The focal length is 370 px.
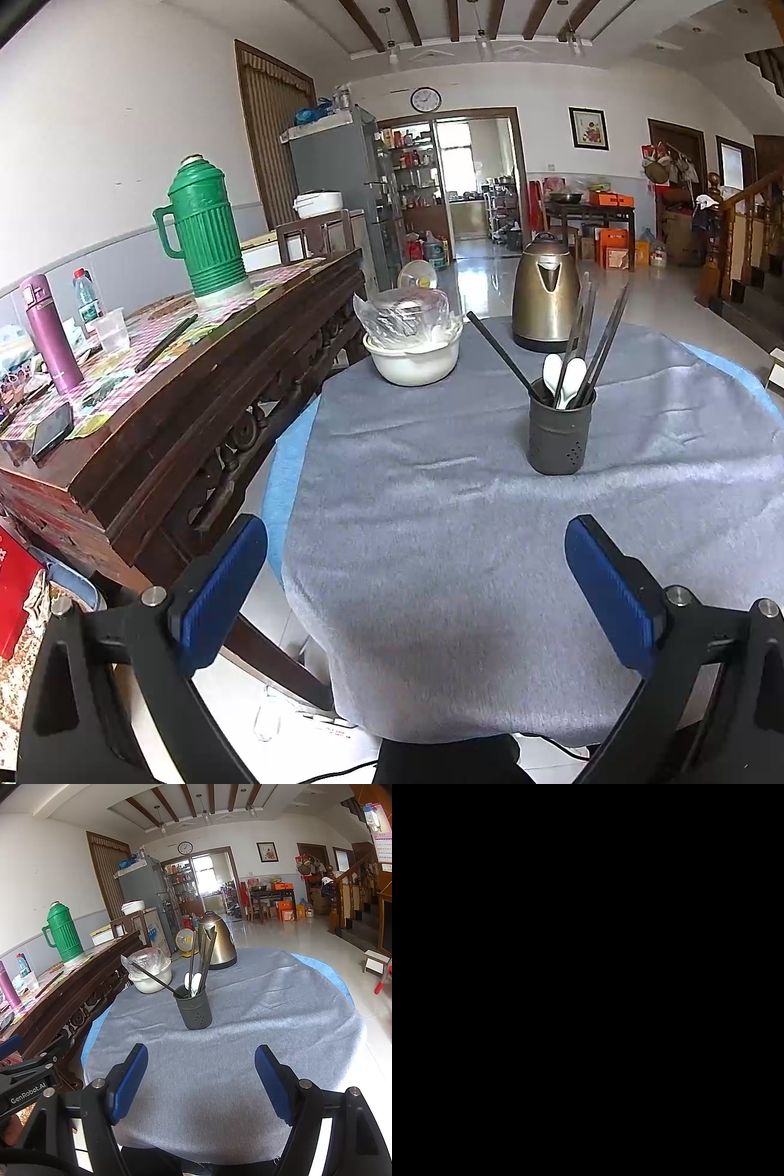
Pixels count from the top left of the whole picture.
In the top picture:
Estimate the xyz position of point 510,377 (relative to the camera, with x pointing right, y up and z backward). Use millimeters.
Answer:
(209, 28, -635)

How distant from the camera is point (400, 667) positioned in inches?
9.96

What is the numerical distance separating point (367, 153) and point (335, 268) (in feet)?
7.654

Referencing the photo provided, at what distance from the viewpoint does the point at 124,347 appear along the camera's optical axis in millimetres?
594

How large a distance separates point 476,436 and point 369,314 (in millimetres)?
272

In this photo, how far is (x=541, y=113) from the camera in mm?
3316

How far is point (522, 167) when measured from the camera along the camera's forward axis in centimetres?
376.8

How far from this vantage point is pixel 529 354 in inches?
27.49

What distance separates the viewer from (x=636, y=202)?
3569 mm

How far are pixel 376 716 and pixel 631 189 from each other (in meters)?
5.373

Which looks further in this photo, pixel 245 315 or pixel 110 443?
pixel 245 315

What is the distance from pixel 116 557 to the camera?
10.62 inches

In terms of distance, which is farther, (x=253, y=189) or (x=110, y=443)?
(x=253, y=189)

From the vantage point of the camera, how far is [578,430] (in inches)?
14.76

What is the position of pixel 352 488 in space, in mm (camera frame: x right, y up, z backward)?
(-52, -123, -460)

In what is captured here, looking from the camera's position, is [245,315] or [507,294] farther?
[507,294]

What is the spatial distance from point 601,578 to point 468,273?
4.226 meters
